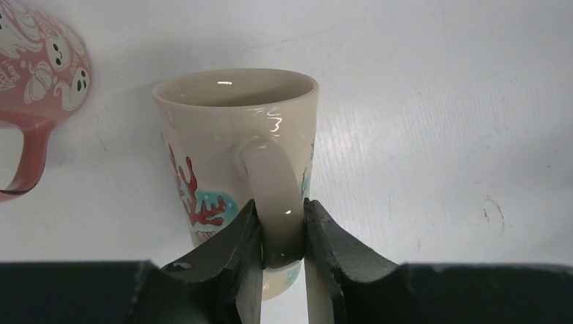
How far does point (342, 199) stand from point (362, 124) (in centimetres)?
7.1

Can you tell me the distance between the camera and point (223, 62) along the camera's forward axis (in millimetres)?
268

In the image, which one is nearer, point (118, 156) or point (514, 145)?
point (118, 156)

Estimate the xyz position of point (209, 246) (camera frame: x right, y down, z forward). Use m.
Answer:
(-0.022, 0.024, 0.088)

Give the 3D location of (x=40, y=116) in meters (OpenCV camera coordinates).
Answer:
(-0.163, -0.030, 0.209)

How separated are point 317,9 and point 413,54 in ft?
0.319

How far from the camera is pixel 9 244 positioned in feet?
0.842

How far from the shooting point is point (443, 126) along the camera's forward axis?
0.992ft

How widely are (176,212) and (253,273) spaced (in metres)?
0.198

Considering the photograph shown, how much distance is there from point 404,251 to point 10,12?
337 mm

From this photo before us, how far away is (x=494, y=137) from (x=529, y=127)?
4.2 centimetres

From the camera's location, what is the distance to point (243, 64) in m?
0.270

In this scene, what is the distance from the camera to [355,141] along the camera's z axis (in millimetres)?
291

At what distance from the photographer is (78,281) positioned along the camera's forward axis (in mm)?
32

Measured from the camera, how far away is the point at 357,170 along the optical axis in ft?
0.963

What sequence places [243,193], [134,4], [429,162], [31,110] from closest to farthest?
[243,193], [31,110], [134,4], [429,162]

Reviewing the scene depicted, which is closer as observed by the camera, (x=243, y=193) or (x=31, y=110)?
(x=243, y=193)

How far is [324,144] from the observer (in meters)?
0.287

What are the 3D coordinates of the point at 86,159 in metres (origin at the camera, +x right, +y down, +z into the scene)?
(-0.165, -0.002, 0.259)

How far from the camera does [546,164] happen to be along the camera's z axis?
32.4 cm

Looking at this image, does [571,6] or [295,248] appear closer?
[295,248]

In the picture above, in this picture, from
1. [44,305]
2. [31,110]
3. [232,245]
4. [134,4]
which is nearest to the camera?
[44,305]

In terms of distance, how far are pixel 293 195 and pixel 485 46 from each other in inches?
11.26
